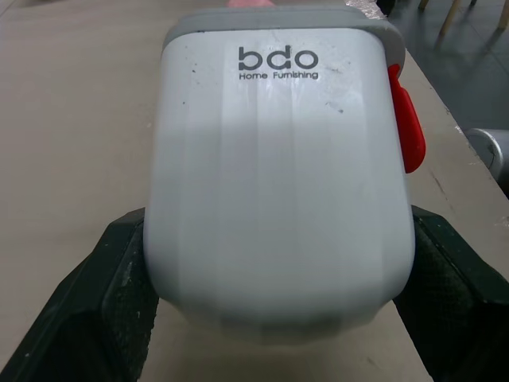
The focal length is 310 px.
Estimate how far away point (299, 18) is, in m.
0.080
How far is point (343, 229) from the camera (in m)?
0.062
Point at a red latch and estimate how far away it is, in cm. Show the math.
Location: (412, 142)
Edges: (398, 65), (417, 168)
Apparent size = √((417 − 398)² + (168 − 65)²) = 105 px
True size ≈ 3.2 cm
Depth = focal length × true size ÷ apparent size = 310 × 3.2 ÷ 105 = 9.4 cm
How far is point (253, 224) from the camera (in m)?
0.063
